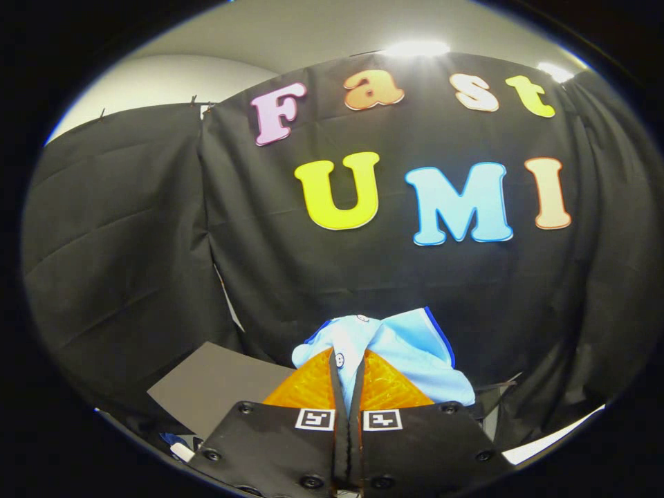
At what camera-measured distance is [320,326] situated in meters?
0.942

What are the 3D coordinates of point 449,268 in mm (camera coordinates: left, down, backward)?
(-404, 76, -708)

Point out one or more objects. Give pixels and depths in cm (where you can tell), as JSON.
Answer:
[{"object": "flat dark grey panel", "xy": [208, 384], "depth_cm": 39.0}, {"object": "light blue garment", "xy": [389, 353]}]

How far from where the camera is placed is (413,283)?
30.37 inches

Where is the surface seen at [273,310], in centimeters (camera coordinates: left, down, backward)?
(27.4, 31.8, -98.6)

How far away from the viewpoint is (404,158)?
2.256ft

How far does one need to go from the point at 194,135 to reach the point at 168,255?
26.81 inches

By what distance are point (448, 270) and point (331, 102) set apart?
85.9 centimetres

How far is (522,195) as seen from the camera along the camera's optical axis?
1.801ft

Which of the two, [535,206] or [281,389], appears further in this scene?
[535,206]

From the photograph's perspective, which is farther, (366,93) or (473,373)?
(473,373)

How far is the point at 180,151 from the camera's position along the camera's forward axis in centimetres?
80.6

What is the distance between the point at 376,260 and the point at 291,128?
2.293 ft

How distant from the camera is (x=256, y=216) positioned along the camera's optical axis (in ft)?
2.984

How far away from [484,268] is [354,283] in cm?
49.1

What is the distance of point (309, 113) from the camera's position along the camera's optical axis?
75.4 cm

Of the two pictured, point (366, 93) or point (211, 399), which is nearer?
point (211, 399)

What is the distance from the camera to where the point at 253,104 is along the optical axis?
80.0 cm
